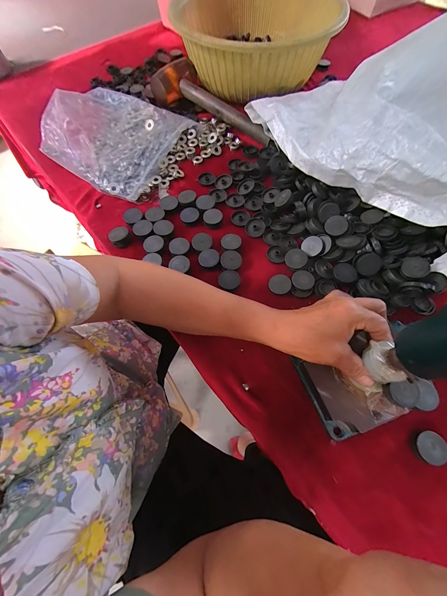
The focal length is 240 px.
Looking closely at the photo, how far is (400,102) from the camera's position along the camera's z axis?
330mm

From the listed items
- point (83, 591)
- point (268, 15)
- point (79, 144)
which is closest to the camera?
point (83, 591)

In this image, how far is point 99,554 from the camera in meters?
0.208

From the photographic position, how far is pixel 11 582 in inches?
5.76

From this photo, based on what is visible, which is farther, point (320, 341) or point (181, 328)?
point (181, 328)

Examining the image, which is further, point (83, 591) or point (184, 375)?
point (184, 375)

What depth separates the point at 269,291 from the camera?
1.166 ft

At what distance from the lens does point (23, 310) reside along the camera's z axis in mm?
191

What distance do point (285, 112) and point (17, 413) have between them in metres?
0.543

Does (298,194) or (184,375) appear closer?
(298,194)

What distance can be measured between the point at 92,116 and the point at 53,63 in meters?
0.294

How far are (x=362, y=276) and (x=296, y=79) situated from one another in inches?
17.68

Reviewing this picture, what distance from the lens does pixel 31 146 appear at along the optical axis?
1.660 feet

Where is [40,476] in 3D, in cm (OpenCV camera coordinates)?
(-14.0, 13.7, 18.2)

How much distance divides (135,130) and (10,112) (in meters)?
0.385

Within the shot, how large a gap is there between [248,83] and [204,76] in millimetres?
106

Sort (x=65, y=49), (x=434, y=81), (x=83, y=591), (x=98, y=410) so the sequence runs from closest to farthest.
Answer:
(x=83, y=591), (x=98, y=410), (x=434, y=81), (x=65, y=49)

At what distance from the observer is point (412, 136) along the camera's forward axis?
29.6 cm

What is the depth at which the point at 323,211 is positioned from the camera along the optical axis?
37.8 cm

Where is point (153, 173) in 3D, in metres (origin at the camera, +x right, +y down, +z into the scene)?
(-0.131, -0.232, 0.442)

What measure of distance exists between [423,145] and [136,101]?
559 millimetres

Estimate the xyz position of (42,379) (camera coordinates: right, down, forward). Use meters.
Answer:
(-0.163, 0.073, 0.214)

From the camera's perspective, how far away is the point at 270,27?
23.81 inches
